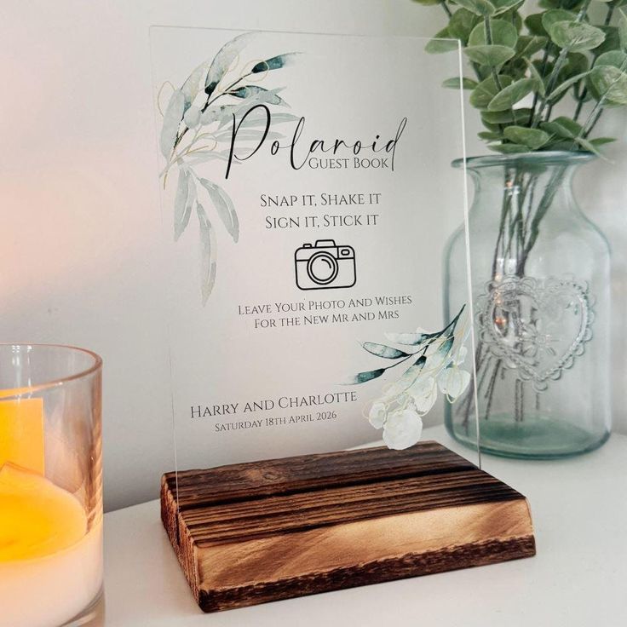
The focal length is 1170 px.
Compute the depth of the glass vase at <533, 310> in camera coordinates. (Unit: millimetres) Roughly is fine. Answer in JSON.
Answer: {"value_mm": 659}
I want to know how far the clear acrylic sign is from the camera. (Unit: millimetres) Roughly is fine. Answer in JSON.
Answer: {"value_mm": 552}
Along the viewing direction, how far away is the wooden sign stand? (Unit: millimetres) Roughly is fine. Answer in JSON.
Answer: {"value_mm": 506}
depth from camera for the lace heart decoration
(Unit: millimetres) Roughly is fine. Answer in JSON.
Answer: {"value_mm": 662}
What is the true 3D distance from the spot at pixel <343, 336> to the glass vase at <533, 310>? (Unit: millimetres) Roughly is fine. Answer in JSON.
Answer: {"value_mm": 149}
Quick one: depth of the spot at pixel <284, 401>? (Unit: millimetres) Roughly is fine. Answer in JSON.
Answer: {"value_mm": 556}
In this picture, how far from the camera is the spot at pixel <434, 481>? (Unit: millimetres) Roughly is fine. Answer in JSON.
Answer: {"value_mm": 551}
